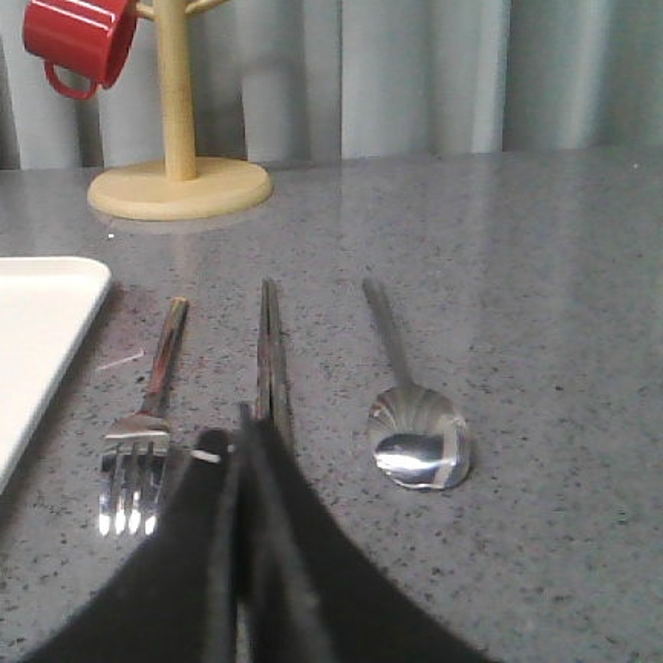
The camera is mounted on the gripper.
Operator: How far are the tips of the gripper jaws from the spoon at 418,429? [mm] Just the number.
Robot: 186
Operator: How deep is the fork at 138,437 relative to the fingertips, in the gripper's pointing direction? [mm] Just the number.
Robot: 145
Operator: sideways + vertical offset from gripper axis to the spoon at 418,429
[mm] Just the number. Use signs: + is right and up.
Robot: (68, -84)
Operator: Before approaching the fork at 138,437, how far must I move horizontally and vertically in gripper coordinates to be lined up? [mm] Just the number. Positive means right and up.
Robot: (-37, -84)
